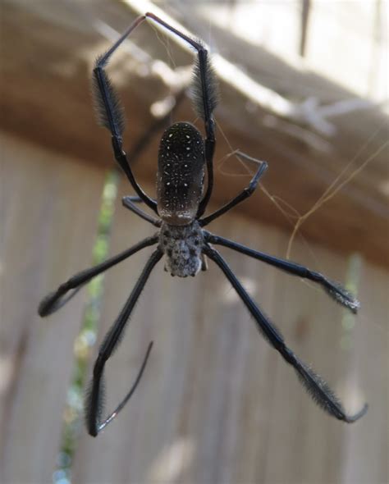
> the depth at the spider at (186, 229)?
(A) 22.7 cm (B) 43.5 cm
A
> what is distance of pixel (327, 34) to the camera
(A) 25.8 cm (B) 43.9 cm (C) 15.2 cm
A
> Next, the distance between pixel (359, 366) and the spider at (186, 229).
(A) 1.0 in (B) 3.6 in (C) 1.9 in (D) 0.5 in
B
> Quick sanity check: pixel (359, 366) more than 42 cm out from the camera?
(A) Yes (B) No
B
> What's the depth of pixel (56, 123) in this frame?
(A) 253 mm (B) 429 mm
A
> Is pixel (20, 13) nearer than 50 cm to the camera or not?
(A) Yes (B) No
A
